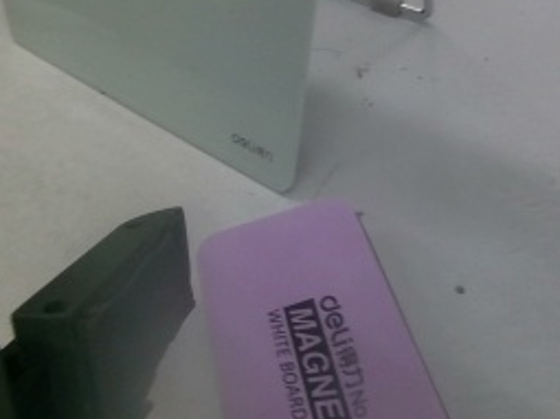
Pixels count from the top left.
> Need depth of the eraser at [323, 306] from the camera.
The camera is 12.9 centimetres from the eraser at [323, 306].
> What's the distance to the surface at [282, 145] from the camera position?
I'd estimate 18.0 centimetres.
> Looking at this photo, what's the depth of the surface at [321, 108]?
Around 22.1 centimetres.
